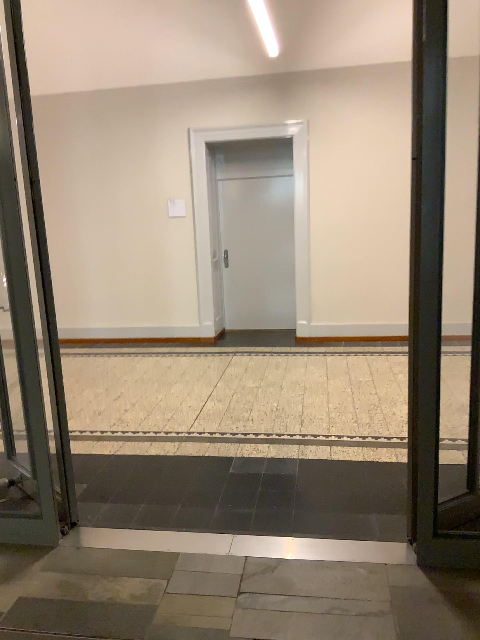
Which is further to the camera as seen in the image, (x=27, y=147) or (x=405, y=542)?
(x=405, y=542)

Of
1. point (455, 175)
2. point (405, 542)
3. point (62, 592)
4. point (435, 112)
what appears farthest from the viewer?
point (455, 175)

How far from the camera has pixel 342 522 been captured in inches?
101

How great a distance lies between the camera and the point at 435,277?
6.70 feet

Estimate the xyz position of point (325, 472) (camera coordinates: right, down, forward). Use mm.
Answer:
(499, 926, 3094)

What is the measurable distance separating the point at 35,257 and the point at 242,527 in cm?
158

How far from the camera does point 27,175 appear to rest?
2.26 meters

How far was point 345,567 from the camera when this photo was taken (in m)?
2.25

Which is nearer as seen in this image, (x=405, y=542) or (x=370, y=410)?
(x=405, y=542)

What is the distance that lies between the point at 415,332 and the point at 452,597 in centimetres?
104

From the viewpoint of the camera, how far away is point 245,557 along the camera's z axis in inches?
92.1

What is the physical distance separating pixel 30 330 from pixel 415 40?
1.99 m

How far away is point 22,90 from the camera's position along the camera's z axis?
2.24 metres

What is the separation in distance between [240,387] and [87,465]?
65.4 inches

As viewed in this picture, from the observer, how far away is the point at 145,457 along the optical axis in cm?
339

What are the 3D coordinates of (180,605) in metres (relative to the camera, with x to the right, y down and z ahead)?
(-0.23, 1.14, 2.08)

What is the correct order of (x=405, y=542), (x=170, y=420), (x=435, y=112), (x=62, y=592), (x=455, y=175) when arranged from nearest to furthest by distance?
1. (x=435, y=112)
2. (x=62, y=592)
3. (x=405, y=542)
4. (x=455, y=175)
5. (x=170, y=420)

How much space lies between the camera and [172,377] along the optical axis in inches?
195

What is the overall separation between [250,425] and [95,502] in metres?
1.33

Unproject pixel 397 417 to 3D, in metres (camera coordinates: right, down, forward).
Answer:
(1.14, 0.75, 3.83)

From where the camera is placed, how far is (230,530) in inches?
100

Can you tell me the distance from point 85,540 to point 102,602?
445mm

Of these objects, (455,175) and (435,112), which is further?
(455,175)
